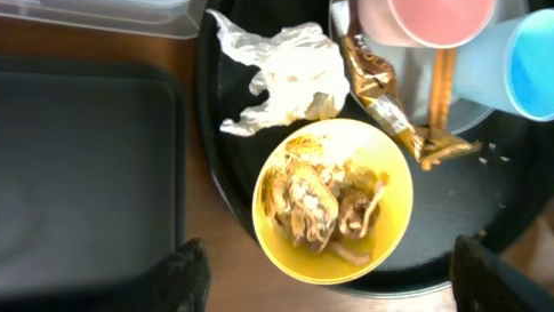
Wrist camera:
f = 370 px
Question: Estimate how far the pink cup sits to the left or right of the gripper tips. (Unit: cm) A rough figure will do. Answer in JSON. Count right as positive.
Answer: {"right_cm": 7}

Question: How should the jaws travel relative to themselves to get to the yellow bowl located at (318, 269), in cm? A rough figure will do. Answer in JSON. Use signs: + is right and down and forward.
Answer: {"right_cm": -1, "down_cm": 15, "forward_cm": 13}

Question: up or down in the picture so the gripper points at the pink cup
Answer in JSON.
Answer: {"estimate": "up"}

Question: how far is the pink cup in front of gripper along the direction its pointing
(Unit: cm) A rough figure will do. Answer in JSON.
Answer: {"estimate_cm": 18}

